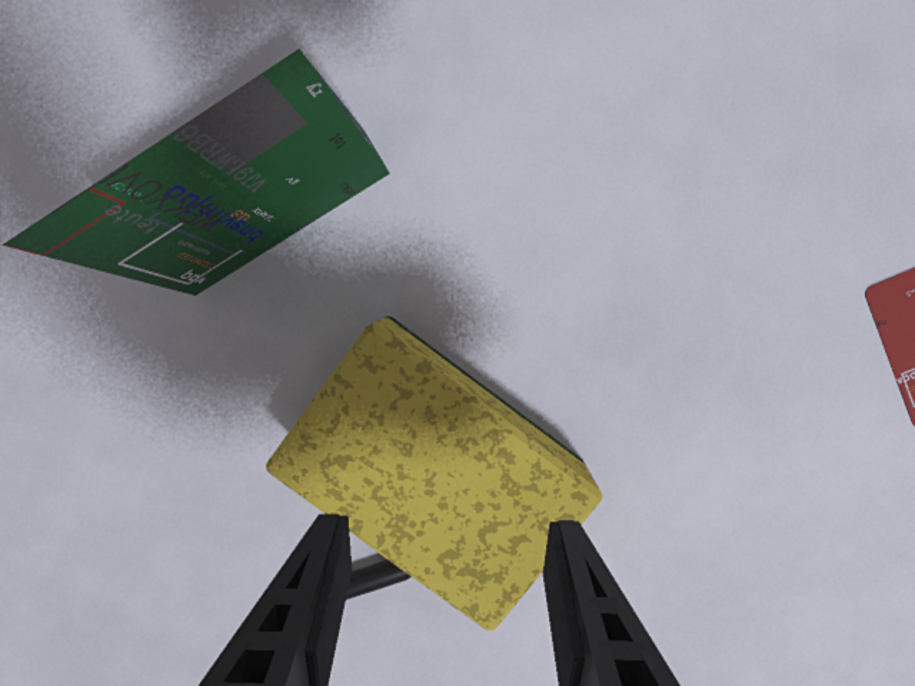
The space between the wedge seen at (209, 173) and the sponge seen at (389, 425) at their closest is 1.6 in.
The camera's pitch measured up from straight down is 7 degrees.
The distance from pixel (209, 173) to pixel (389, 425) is 3.3 in.
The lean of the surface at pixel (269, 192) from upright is 13 degrees.
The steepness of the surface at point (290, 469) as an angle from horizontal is 0 degrees.
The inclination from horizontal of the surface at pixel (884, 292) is 0 degrees.
